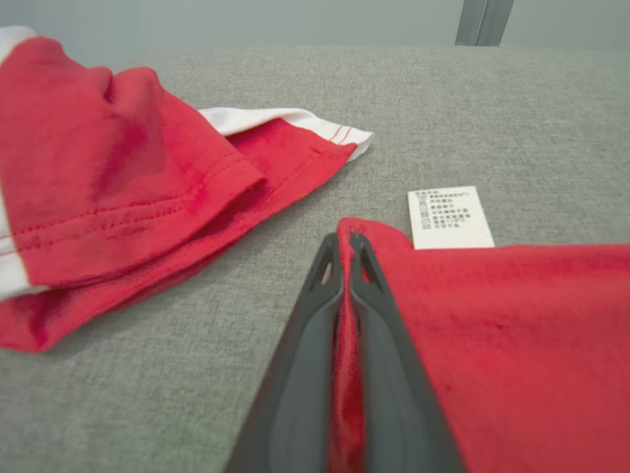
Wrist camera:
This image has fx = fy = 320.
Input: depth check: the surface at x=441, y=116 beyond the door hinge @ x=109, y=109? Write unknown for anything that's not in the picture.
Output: unknown
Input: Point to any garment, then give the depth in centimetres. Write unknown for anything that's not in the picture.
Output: x=572, y=342, 8.5 cm
